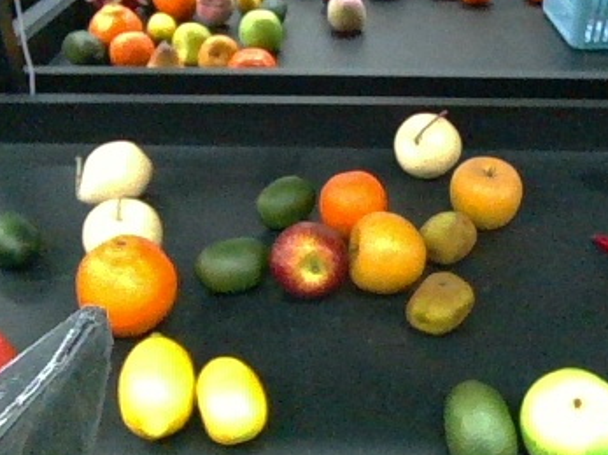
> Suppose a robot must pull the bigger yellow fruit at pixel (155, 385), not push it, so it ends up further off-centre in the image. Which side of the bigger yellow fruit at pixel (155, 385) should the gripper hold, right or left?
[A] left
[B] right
A
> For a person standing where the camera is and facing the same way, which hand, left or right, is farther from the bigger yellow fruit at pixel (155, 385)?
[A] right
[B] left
A
